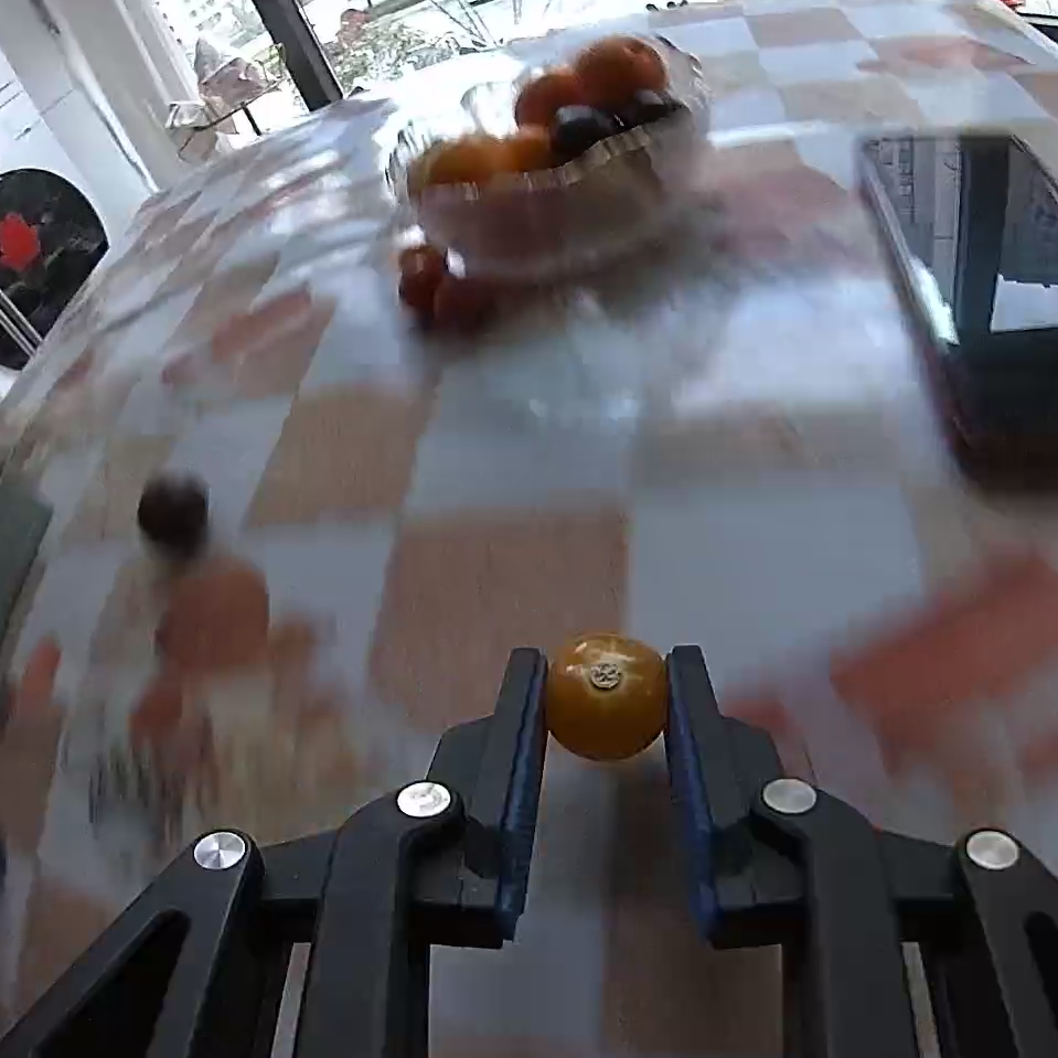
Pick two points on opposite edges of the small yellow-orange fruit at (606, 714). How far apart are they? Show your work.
True size: about 2.3 cm
Endpoints: (606, 633), (606, 761)
Apparent size = 761 - 633 = 128 px
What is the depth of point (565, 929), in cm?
11.2
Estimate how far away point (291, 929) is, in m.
0.06
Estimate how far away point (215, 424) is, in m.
0.24
